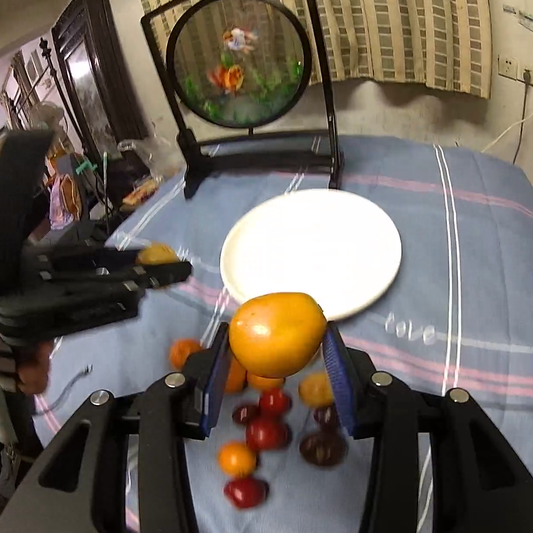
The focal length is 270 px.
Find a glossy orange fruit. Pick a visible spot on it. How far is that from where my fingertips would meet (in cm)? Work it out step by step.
Where the fingertips would meet: at (281, 335), depth ≈ 12.9 cm
Glossy orange fruit: at (277, 333), depth ≈ 10.1 cm
Ahead = object depth − fingertip depth = 10.1 − 12.9 = -2.8 cm
Right of the fingertips ≈ -0.2 cm
Down from the fingertips ≈ -0.9 cm
Straight-line distance = √(ahead² + right² + down²) = √((-2.8)² + (-0.2)² + (-0.9)²) = 2.9 cm
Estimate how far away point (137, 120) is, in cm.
133.0
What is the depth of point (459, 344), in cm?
24.8
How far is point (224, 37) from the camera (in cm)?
35.2
